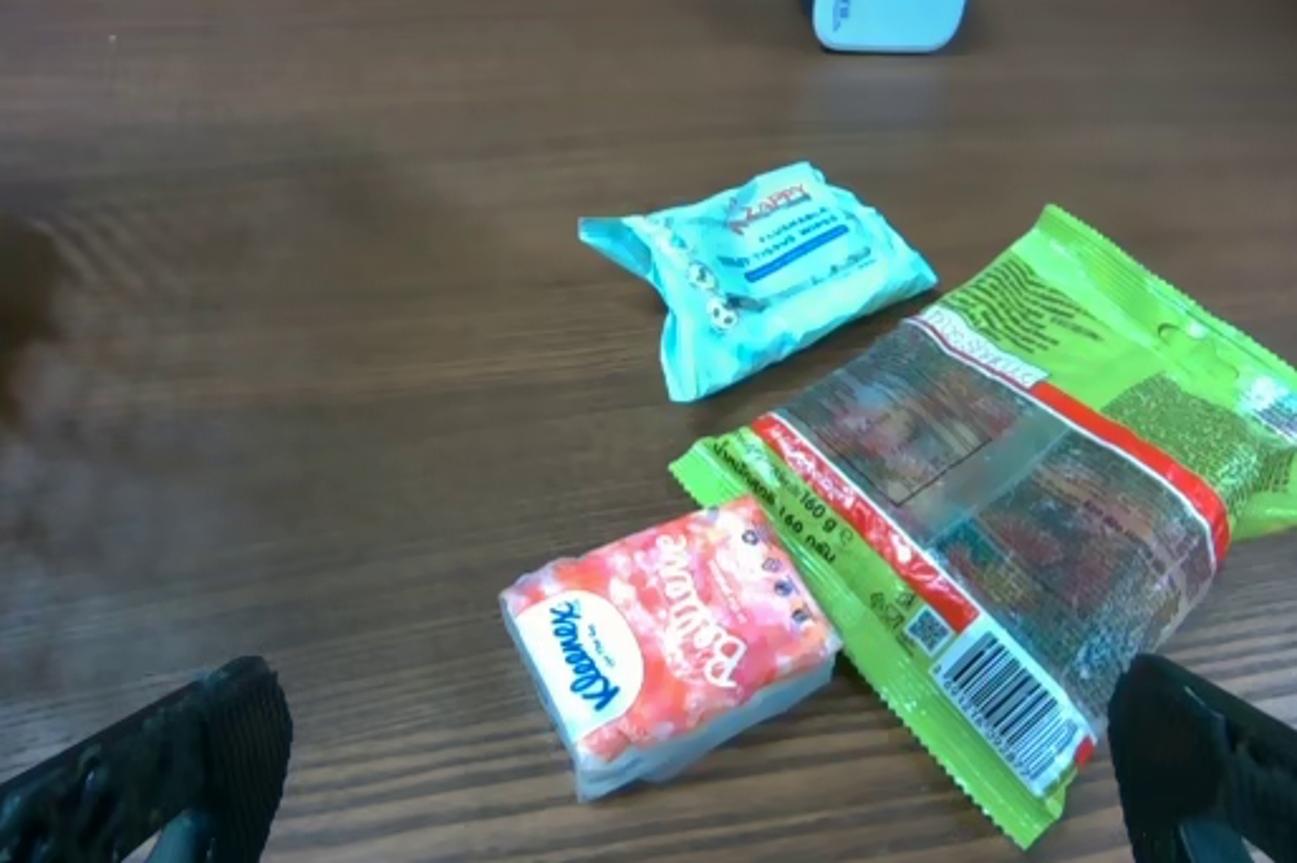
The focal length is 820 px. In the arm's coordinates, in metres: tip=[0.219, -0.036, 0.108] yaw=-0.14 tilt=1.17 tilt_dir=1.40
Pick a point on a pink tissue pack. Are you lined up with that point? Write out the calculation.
Pink tissue pack: pixel (667, 652)
Going straight down, the gripper lands: below the image
Error right in the image ≈ -0.002 m
Error up in the image ≈ 0.050 m
Image right, in the arm's axes = (cos(yaw), sin(yaw)) = (cos(-0.14), sin(-0.14)) = (0.990, -0.140)
Image up, in the arm's axes = (-sin(yaw), cos(yaw)) = (0.140, 0.990)
Move = error right × image right + error up × image up = -0.002 × (0.990, -0.140) + 0.050 × (0.140, 0.990) = (0.005, 0.050) m
Target = tip + move = (0.219, -0.036) + (0.005, 0.050) = (0.224, 0.014) m
Length of the move = √(0.005² + 0.050²) = 0.050 m
Lined up (within 0.02 m)? 0.050 ≥ 0.02, so no
